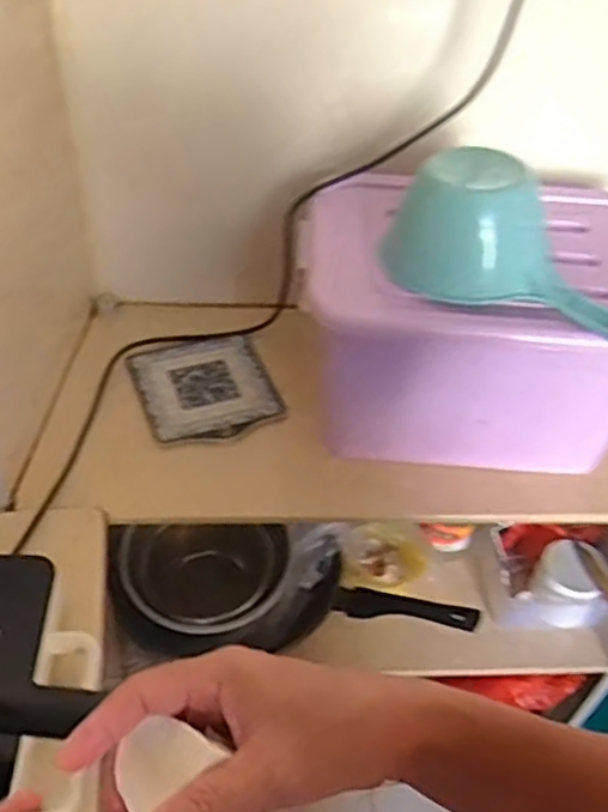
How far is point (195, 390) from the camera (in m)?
0.899
